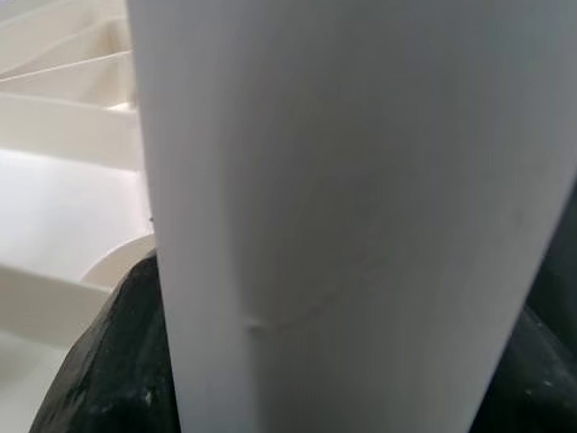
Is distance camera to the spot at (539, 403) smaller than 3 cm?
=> no
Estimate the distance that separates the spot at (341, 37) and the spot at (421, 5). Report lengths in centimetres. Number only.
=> 0.8
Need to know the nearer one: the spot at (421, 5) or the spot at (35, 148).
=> spot at (421, 5)
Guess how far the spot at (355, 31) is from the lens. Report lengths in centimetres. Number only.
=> 4.6
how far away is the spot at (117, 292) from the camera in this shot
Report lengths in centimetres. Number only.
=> 6.7
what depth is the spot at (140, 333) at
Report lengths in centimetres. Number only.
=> 6.0
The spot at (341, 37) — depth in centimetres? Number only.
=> 4.6
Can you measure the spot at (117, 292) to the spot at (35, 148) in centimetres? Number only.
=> 22.8
